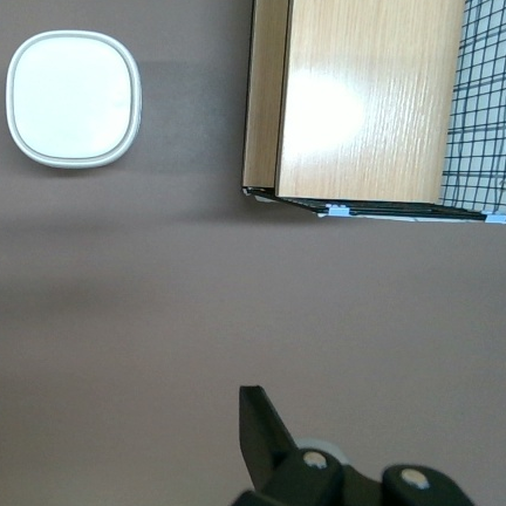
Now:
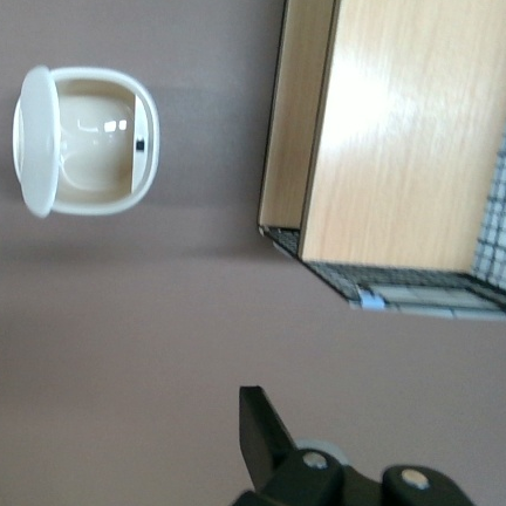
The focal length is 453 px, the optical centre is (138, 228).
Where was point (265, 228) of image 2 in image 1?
[248, 188]
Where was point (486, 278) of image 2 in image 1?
[452, 203]
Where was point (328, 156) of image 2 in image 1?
[295, 96]
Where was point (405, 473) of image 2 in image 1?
on the gripper
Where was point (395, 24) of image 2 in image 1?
out of view
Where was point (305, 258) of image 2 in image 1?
[281, 195]
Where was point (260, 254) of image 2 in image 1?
[246, 217]
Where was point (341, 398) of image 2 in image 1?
[334, 360]
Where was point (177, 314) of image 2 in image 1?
[169, 279]
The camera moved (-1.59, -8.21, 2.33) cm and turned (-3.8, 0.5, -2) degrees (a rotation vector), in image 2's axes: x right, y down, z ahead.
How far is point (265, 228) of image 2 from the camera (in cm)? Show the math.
Same point in image 1: (248, 188)
Lens distortion: small
Corrected for the turn = (248, 188) rotated by (3.8, -0.5, 2) degrees = (247, 161)
Disparity in y = 161 - 228 = -67 px
Pixels from centre = 161 - 228 = -67 px
Depth = (focal length * move down - pixels from centre * move ahead) / disparity = (453 * (-8.21) - (-67) * 2.33) / (-67) = (-3719.13 - (-156.11)) / (-67) = -3563.02 / (-67) = 53.2 cm
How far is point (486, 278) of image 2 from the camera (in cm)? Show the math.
Same point in image 1: (452, 203)
Lens distortion: small
Corrected for the turn = (452, 203) rotated by (3.8, -0.5, 2) degrees = (449, 184)
Disparity in y = 184 - 278 = -94 px
Pixels from centre = 184 - 228 = -44 px
Depth = (focal length * move down - pixels from centre * move ahead) / disparity = (453 * (-8.21) - (-44) * 2.33) / (-94) = (-3719.13 - (-102.52)) / (-94) = -3616.61 / (-94) = 38.5 cm
